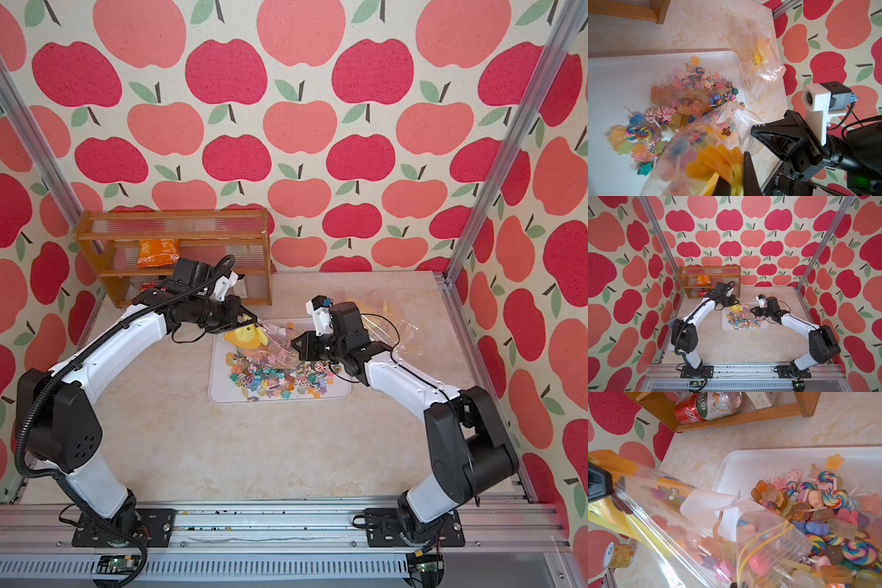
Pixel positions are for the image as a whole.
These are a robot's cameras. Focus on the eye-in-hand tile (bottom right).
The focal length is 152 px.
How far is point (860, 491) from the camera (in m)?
0.190
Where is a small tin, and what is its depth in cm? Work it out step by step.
Location: (618, 555)
Opposite edges: (604, 554), (633, 558)
Size in pixels = √((633 − 604)² + (558 − 554)²) = 29 px
Actual size ≈ 9.4 cm
Depth = focal length × actual size ÷ size in pixels = 152 × 9.4 ÷ 29 = 49.3 cm
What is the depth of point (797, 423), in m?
0.279
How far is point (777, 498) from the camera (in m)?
0.231
